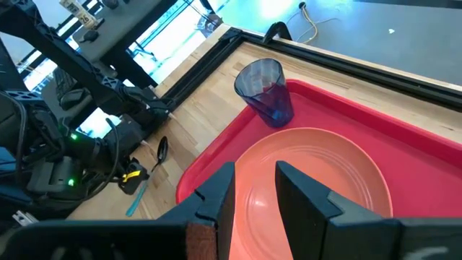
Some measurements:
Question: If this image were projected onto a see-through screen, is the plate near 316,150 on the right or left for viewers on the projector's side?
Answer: right

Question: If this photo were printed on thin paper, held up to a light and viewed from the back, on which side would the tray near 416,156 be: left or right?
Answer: left

